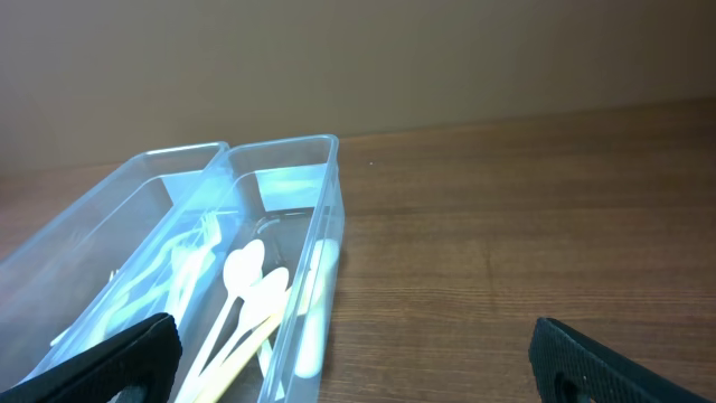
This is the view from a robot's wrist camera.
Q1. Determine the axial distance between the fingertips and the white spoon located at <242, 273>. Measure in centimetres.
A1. 21.5 centimetres forward.

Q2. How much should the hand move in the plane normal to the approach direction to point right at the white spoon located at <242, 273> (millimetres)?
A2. You'd move 109 millimetres left and 137 millimetres down.

